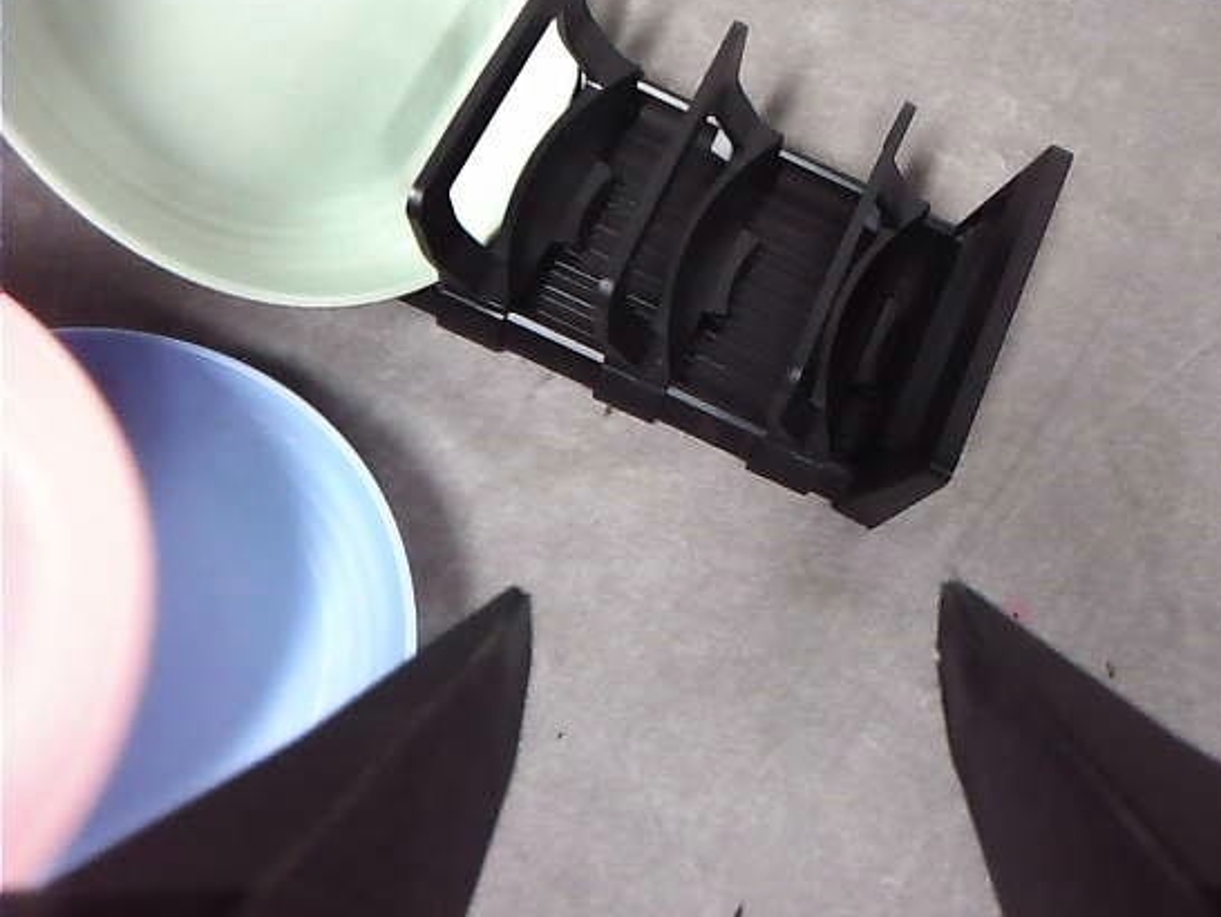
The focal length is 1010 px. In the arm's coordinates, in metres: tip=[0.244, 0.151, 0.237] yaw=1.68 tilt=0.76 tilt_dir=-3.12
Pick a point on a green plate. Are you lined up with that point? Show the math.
Green plate: at (271, 45)
Going straight down, the gripper lands at: (669, 723)
Gap right in the image ≈ -0.129 m
Gap up in the image ≈ 0.185 m
Image right, in the arm's axes = (cos(yaw), sin(yaw)) = (cos(1.68), sin(1.68)) = (-0.109, 0.994)
Image up, in the arm's axes = (-sin(yaw), cos(yaw)) = (-0.994, -0.109)
Move = gap right × image right + gap up × image up = -0.129 × (-0.109, 0.994) + 0.185 × (-0.994, -0.109) = (-0.170, -0.148) m
Target = tip + move = (0.244, 0.151) + (-0.170, -0.148) = (0.074, 0.003) m
Distance to move = √((-0.170)² + (-0.148)²) = 0.225 m
Lined up (within 0.02 m)? 0.225 ≥ 0.02, so no
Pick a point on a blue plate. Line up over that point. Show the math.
Blue plate: at (249, 560)
Going straight down, the gripper lands at: (669, 723)
Gap right in the image ≈ -0.131 m
Gap up in the image ≈ 0.045 m
Image right, in the arm's axes = (cos(yaw), sin(yaw)) = (cos(1.68), sin(1.68)) = (-0.109, 0.994)
Image up, in the arm's axes = (-sin(yaw), cos(yaw)) = (-0.994, -0.109)
Move = gap right × image right + gap up × image up = -0.131 × (-0.109, 0.994) + 0.045 × (-0.994, -0.109) = (-0.030, -0.135) m
Target = tip + move = (0.244, 0.151) + (-0.030, -0.135) = (0.214, 0.016) m
Distance to move = √((-0.030)² + (-0.135)²) = 0.138 m
Already lined up (within 0.02 m)? 0.138 ≥ 0.02, so no
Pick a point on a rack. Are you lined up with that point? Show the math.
Rack: at (739, 271)
Going straight down, the gripper lands at: (669, 723)
Gap right in the image ≈ 0.019 m
Gap up in the image ≈ 0.153 m
Image right, in the arm's axes = (cos(yaw), sin(yaw)) = (cos(1.68), sin(1.68)) = (-0.109, 0.994)
Image up, in the arm's axes = (-sin(yaw), cos(yaw)) = (-0.994, -0.109)
Move = gap right × image right + gap up × image up = 0.019 × (-0.109, 0.994) + 0.153 × (-0.994, -0.109) = (-0.154, 0.002) m
Target = tip + move = (0.244, 0.151) + (-0.154, 0.002) = (0.090, 0.153) m
Distance to move = √((-0.154)² + 0.002²) = 0.154 m
Lined up (within 0.02 m)? 0.154 ≥ 0.02, so no
